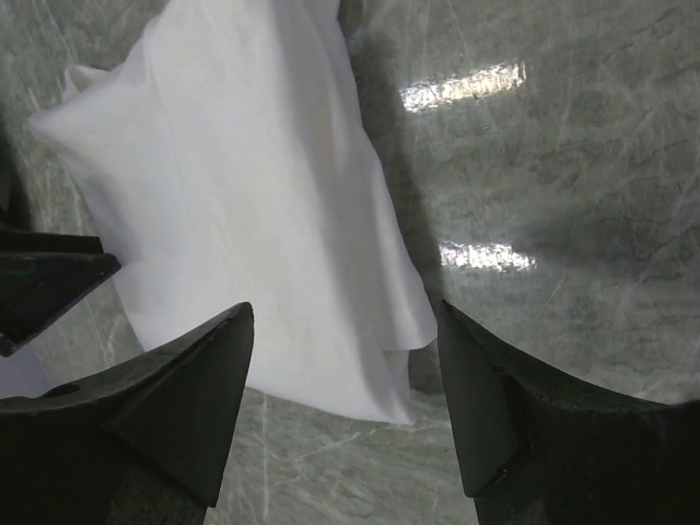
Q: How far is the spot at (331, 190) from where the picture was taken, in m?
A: The depth is 0.169 meters.
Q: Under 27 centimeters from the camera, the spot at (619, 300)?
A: yes
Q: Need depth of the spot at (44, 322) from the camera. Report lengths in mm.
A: Roughly 286 millimeters.
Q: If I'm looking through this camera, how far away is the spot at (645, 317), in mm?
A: I'd say 149 millimeters.
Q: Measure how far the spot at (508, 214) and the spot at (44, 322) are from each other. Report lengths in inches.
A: I get 11.9 inches.
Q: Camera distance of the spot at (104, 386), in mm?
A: That's 77 millimeters.
